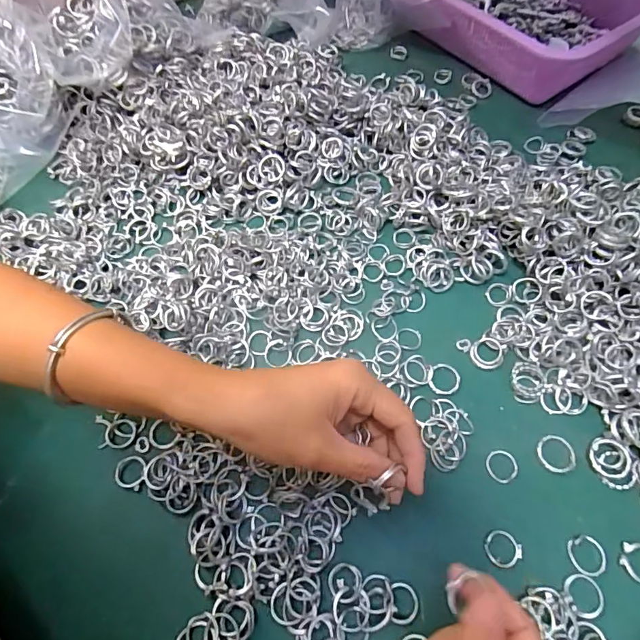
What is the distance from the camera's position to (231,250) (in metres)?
0.375

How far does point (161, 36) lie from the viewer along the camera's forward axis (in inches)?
19.20

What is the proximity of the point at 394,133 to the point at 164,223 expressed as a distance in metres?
0.241

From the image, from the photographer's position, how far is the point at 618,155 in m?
0.431

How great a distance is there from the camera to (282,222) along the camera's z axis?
0.421 metres

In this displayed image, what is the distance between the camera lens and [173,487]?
1.022ft

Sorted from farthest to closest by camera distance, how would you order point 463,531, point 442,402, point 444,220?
point 444,220 → point 442,402 → point 463,531

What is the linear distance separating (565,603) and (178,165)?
17.71 inches

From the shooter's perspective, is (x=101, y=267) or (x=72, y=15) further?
(x=72, y=15)

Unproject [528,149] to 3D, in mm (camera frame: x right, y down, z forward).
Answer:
(213, -175, 441)

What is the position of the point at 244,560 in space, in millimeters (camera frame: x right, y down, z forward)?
(-45, 145, 293)

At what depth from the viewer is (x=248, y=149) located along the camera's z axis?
1.425 feet

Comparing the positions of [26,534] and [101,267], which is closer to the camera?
[26,534]

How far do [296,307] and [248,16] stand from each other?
0.430 metres

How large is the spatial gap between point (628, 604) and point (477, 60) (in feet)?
1.665

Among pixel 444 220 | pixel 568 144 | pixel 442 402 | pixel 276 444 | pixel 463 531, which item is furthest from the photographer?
pixel 568 144

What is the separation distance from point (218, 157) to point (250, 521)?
31.5 cm

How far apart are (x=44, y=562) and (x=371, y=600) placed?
204 millimetres

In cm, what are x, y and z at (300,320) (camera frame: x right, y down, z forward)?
(-1.5, -0.1, 36.6)

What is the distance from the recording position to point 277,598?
28.4 cm

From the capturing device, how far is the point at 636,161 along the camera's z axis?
42.6cm

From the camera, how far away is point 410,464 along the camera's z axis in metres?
0.254

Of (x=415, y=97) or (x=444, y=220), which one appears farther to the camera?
(x=415, y=97)
